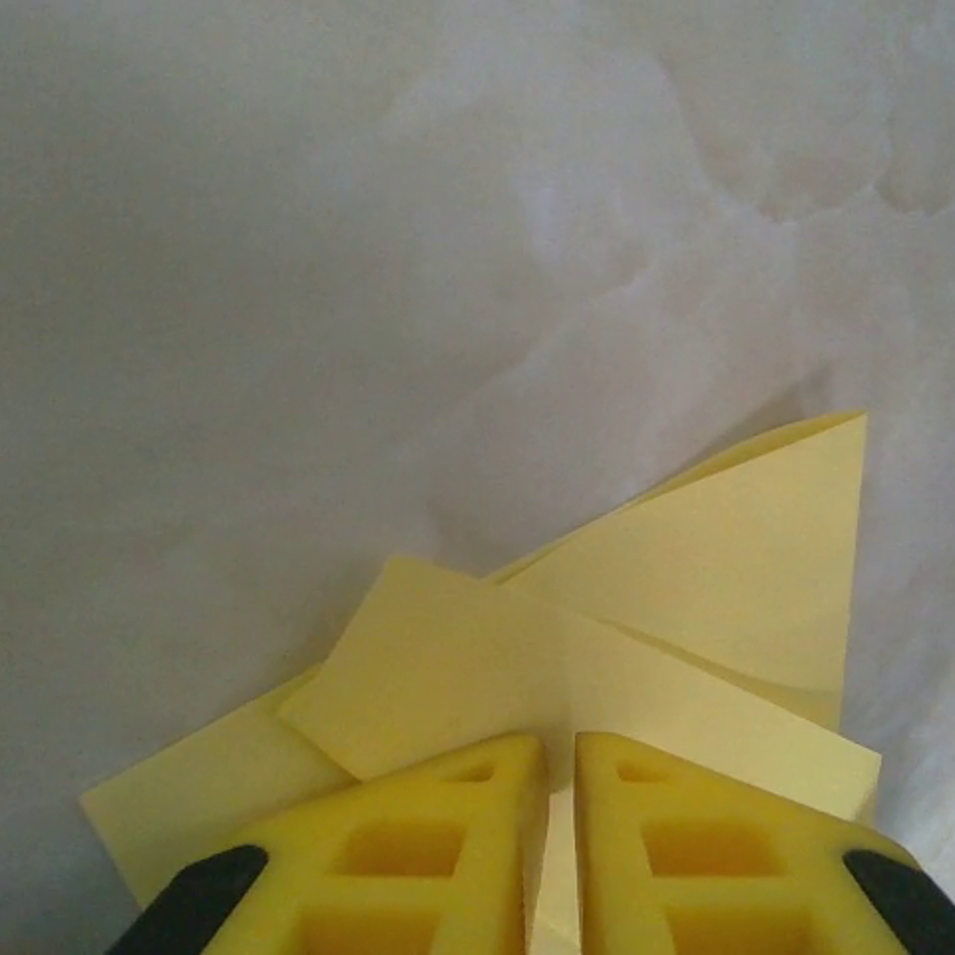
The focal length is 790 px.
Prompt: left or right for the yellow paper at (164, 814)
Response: Left

